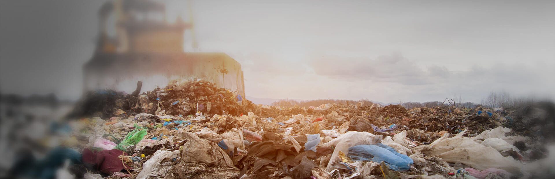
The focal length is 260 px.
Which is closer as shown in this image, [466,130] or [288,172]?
[288,172]

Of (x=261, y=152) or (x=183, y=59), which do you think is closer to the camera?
(x=261, y=152)

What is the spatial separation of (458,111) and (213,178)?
24.3ft

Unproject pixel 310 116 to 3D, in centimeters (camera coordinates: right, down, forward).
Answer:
(106, 86, 845)

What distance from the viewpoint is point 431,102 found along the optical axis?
10.6 meters

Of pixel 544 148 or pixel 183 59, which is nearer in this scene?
pixel 544 148

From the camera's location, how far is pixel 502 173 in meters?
2.97

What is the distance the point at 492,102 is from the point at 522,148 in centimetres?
411

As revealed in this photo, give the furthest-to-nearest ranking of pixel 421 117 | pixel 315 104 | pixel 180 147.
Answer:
pixel 315 104 → pixel 421 117 → pixel 180 147

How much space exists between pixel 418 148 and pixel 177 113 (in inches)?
258

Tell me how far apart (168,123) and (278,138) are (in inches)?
154

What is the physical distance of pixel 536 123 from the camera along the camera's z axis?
358 centimetres

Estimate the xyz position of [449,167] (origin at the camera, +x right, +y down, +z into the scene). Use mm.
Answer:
(2102, 960, 3240)

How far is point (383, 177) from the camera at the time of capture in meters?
2.93

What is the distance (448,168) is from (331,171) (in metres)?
1.48

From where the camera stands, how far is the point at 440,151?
3.62 metres

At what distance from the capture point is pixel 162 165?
3408 millimetres

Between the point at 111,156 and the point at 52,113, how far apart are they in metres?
0.98

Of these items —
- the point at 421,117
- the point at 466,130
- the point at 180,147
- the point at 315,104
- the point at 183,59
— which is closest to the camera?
the point at 180,147

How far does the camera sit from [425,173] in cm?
307

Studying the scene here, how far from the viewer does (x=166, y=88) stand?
367 inches

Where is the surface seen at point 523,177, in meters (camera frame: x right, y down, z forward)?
(2.71, 0.97, 2.91)

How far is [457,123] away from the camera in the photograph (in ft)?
19.6
